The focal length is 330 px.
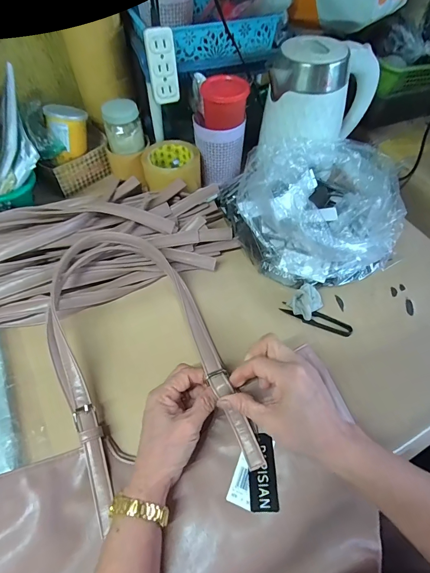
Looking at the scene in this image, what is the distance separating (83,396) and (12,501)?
11.2 centimetres

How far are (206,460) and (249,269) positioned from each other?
0.28m

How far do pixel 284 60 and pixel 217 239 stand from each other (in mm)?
291

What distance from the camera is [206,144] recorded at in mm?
584

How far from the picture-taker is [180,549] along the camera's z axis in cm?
31.8

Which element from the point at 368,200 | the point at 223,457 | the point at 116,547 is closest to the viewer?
the point at 116,547

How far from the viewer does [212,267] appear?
50.8cm

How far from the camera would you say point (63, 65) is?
632 mm

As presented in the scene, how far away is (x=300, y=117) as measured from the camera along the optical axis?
539 mm

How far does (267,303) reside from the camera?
493 millimetres

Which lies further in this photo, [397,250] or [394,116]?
[394,116]

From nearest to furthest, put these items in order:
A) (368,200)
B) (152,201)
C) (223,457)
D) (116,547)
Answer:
(116,547), (223,457), (368,200), (152,201)

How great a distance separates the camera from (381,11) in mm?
585

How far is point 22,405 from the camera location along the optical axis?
406mm

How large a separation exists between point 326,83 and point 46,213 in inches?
18.98

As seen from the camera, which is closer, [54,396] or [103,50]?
[54,396]

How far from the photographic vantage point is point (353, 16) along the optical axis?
0.56 metres

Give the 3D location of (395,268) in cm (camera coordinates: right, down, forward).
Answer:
(28.4, -2.8, 52.7)

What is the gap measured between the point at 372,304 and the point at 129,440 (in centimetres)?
37.9

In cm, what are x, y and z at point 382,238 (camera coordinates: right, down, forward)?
(24.9, -7.2, 49.5)

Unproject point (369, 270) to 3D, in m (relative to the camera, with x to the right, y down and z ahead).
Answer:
(0.241, -0.025, 0.520)

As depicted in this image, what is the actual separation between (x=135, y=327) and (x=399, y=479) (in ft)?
1.09
